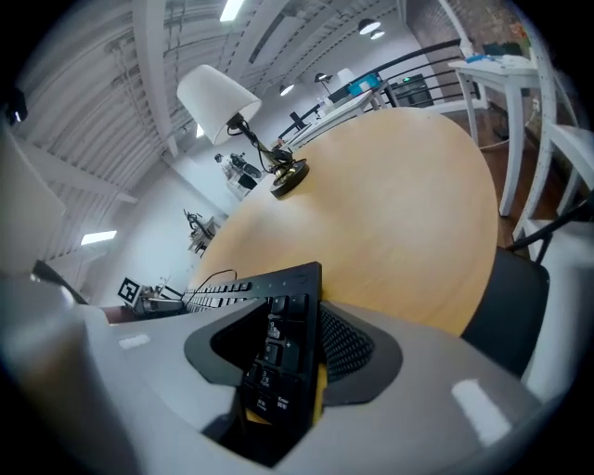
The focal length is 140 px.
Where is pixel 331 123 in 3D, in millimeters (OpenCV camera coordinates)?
(307, -887, 954)

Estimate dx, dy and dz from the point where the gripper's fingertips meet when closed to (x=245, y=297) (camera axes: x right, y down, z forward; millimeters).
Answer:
(-48, 20, 40)

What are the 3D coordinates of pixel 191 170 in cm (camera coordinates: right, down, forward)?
(-290.5, -179.1, 329.4)

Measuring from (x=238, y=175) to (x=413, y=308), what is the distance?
3535mm

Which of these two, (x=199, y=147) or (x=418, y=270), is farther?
(x=199, y=147)

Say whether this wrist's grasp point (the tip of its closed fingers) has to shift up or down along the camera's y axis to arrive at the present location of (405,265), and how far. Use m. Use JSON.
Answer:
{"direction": "up", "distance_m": 0.030}

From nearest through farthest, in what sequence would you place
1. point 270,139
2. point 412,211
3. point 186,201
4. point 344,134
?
point 412,211 → point 344,134 → point 186,201 → point 270,139

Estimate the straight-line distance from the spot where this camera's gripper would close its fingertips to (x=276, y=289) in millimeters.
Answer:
16

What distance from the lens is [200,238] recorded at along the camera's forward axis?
9.867 ft

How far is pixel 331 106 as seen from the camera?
4.181 feet

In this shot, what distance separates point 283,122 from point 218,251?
6.21 meters

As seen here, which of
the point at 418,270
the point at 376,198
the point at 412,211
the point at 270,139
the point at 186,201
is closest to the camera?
the point at 418,270

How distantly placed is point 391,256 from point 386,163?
5.83 inches

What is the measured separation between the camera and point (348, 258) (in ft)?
0.40

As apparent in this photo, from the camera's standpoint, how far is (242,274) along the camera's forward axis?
0.24 meters

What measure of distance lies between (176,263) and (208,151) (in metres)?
3.51

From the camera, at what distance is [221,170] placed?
3.90 meters

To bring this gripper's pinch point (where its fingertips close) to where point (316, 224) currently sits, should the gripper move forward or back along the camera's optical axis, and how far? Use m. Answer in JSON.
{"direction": "forward", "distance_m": 0.085}

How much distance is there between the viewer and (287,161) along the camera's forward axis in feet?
1.19

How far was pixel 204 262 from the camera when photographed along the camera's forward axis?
55.2cm

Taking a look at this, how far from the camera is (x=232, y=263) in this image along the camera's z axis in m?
0.31

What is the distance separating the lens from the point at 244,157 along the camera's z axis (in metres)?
4.30

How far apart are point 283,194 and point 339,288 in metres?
0.31

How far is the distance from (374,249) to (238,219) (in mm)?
586

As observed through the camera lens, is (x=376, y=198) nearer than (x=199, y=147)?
Yes

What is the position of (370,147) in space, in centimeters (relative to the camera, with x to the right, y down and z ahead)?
(14.7, -16.3, 22.6)

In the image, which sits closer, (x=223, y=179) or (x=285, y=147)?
(x=285, y=147)
